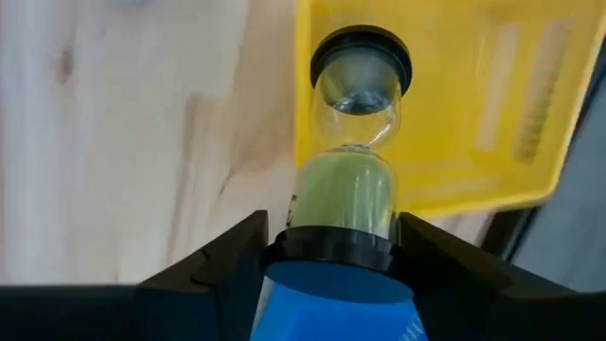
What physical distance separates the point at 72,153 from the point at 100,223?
4.0cm

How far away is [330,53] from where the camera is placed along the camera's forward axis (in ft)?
0.419

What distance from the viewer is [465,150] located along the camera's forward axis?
218 millimetres

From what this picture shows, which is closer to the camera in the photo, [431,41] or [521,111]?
[431,41]

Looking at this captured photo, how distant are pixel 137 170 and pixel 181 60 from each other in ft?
0.202

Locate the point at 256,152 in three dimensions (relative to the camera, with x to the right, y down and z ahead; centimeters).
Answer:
(-2.8, -1.2, 17.9)

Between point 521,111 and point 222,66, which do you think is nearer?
point 222,66

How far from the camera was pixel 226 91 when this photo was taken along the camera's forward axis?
162 millimetres

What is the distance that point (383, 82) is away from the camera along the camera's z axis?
0.390 feet

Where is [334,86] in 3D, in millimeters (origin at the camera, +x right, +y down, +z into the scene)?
(12, -34, 121)

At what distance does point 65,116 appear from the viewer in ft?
0.473

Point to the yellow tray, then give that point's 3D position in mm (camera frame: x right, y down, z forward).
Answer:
(473, 114), at (117, -41, 211)

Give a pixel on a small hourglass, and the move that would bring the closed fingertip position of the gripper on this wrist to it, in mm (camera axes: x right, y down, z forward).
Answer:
(352, 161), offset (4, -22, -13)

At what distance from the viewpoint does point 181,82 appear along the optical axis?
0.507 ft

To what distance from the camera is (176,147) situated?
6.47 inches

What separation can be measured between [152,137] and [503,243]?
0.273 m

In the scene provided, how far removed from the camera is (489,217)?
0.256 m

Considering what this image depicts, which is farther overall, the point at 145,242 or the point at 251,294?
the point at 145,242

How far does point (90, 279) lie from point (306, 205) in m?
0.155
